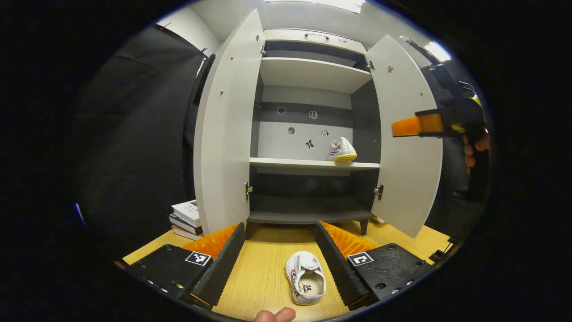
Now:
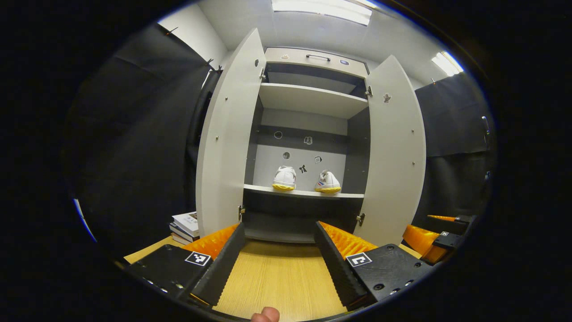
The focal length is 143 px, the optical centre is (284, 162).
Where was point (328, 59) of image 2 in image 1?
[326, 37]
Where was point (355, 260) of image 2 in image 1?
on the gripper
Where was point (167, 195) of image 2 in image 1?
[162, 187]
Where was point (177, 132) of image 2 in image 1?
[173, 118]
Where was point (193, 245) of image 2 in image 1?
on the gripper
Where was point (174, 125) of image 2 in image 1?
[170, 111]
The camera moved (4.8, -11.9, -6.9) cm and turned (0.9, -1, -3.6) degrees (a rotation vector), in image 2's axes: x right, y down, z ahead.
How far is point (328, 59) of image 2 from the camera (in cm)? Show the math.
Match in image 1: (326, 37)
Lens distortion: too large to triangulate
Depth ≈ 47.7 cm
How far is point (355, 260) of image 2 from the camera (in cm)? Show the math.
Match in image 1: it moves with the camera, so can't triangulate
Depth ≈ 6.2 cm
